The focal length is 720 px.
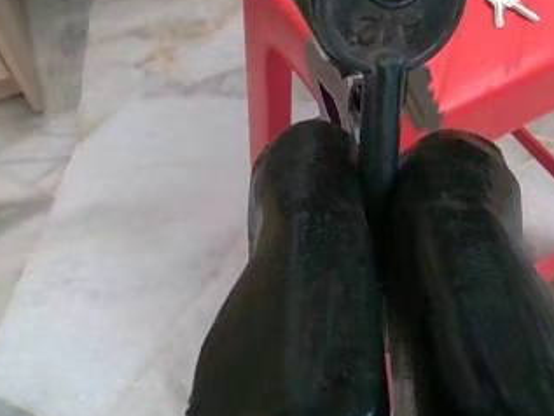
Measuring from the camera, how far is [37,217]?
3.459 feet

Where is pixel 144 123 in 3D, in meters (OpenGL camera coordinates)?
(-0.209, 0.136, -1.132)

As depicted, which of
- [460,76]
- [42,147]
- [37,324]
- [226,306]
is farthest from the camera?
[42,147]

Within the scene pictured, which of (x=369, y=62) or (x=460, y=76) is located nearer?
(x=369, y=62)

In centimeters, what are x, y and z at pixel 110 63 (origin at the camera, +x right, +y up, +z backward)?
(-28.4, 24.9, -121.9)

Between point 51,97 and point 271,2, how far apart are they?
0.698 m

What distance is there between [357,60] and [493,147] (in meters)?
0.021

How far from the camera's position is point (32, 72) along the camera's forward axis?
3.863ft

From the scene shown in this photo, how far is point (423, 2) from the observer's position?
0.086 meters

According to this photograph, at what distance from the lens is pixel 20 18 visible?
3.991 feet

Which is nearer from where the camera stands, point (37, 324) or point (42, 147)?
point (37, 324)

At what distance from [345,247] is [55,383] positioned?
0.905 metres

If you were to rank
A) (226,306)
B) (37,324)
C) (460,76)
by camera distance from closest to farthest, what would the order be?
1. (226,306)
2. (460,76)
3. (37,324)

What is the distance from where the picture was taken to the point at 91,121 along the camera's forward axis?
1.149 metres

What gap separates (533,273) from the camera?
0.068 meters

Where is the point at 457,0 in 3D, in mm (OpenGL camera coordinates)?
(23, 26, -86)

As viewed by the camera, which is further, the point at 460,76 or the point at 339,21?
the point at 460,76

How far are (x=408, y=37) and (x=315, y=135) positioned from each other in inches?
0.69

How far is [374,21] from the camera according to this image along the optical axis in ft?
0.278

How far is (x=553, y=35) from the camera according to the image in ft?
1.710

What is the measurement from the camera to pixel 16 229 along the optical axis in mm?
1047
